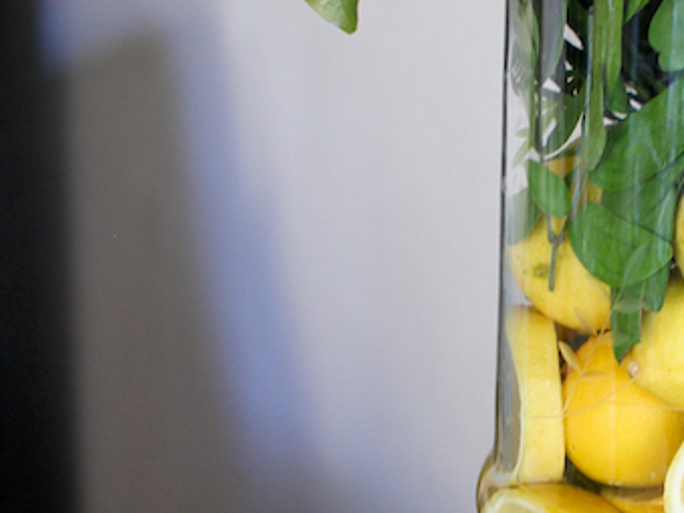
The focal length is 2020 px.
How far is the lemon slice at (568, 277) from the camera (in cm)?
61.7
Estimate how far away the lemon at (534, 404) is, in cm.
63.8
